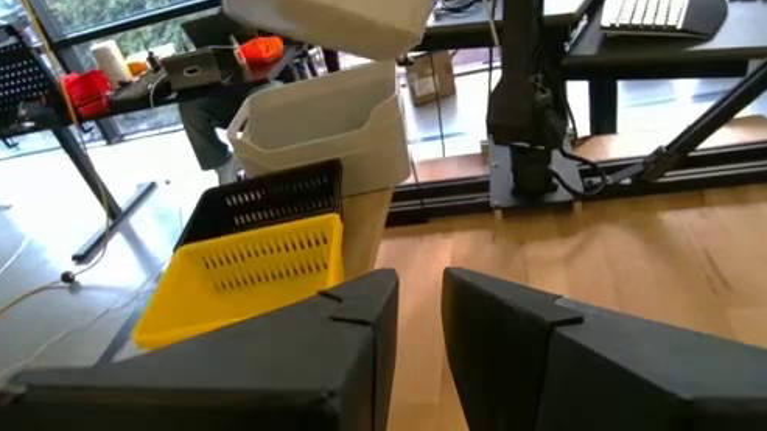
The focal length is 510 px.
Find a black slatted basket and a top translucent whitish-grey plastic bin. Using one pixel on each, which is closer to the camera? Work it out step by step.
Black slatted basket: pixel (288, 195), depth ≈ 51.2 cm
Top translucent whitish-grey plastic bin: pixel (327, 117), depth ≈ 64.4 cm
Comparison: 51.2 < 64.4
Closer: black slatted basket
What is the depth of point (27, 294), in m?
2.64
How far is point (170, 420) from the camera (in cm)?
3.5
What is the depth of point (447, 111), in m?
2.96
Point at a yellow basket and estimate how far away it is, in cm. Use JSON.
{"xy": [237, 276], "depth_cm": 45.9}
